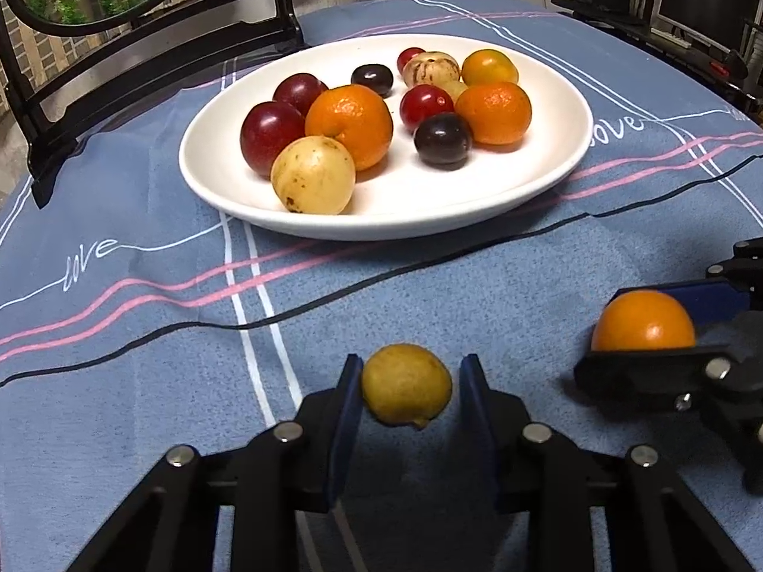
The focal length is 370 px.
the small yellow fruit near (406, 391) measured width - 29 mm
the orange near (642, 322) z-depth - 98 mm
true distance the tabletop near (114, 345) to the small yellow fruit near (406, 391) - 144 mm
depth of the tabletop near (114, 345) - 130 mm
